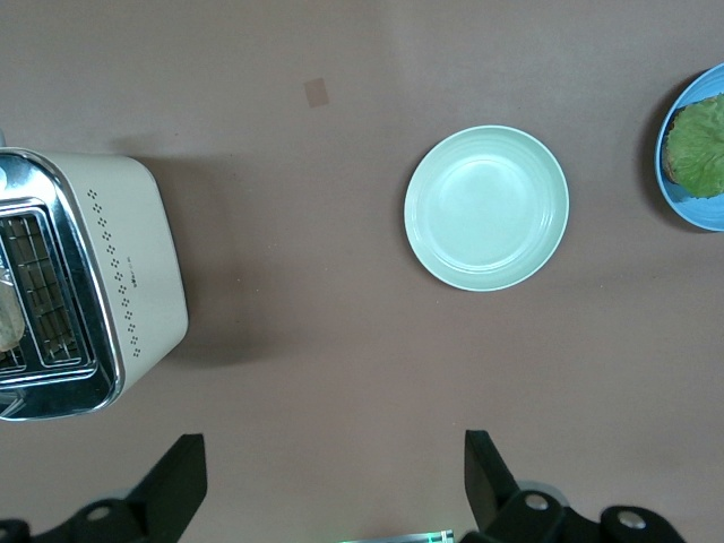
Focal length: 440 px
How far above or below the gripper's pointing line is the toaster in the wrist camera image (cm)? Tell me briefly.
The toaster is 1.6 cm up.
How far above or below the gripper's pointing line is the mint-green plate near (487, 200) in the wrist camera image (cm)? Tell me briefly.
The mint-green plate is 12.2 cm up.
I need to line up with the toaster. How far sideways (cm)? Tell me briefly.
It's 23.5 cm left.
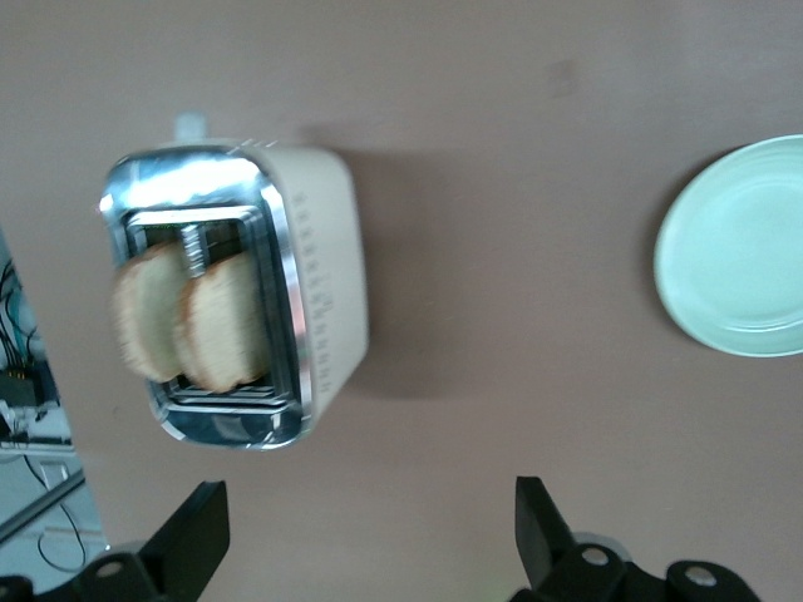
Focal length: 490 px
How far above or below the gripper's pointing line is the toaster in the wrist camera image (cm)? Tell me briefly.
The toaster is 11.8 cm up.
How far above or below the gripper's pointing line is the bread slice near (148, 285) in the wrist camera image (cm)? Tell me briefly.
The bread slice near (148, 285) is 6.1 cm up.
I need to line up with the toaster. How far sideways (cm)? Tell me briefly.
It's 8.3 cm left.
